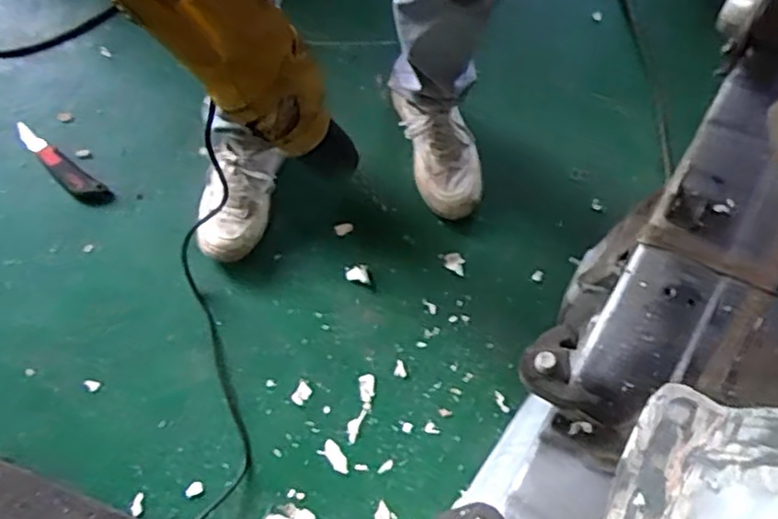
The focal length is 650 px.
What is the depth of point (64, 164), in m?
1.054
